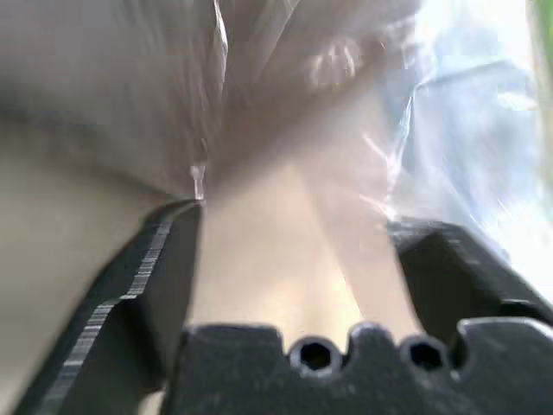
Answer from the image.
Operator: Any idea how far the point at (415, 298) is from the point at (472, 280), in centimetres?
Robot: roughly 2.2 cm
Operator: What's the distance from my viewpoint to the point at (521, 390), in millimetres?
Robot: Depth: 45 mm.
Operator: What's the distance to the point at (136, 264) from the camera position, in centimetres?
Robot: Around 6.3 cm.
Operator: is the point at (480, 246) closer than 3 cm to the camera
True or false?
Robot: false
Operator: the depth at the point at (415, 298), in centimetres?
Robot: Somewhere near 8.4 cm.
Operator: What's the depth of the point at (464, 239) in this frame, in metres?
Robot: The point at (464, 239) sits about 0.073 m away.
